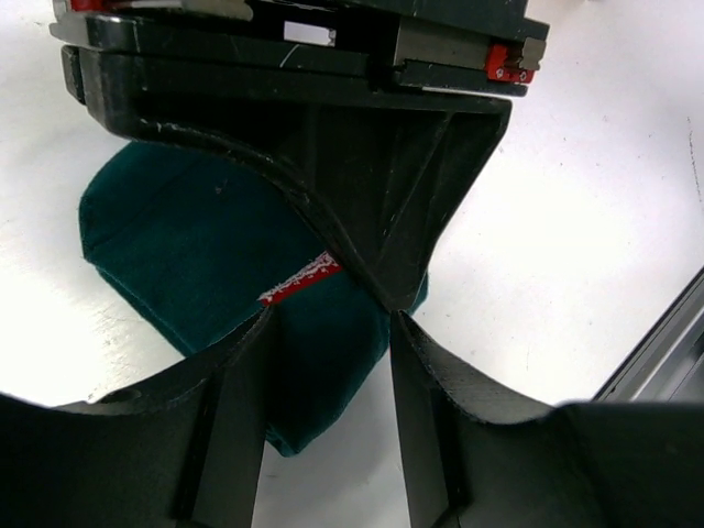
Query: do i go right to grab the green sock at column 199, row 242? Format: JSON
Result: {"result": false}
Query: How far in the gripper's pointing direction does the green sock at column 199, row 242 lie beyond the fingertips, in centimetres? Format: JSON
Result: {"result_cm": 2.8}
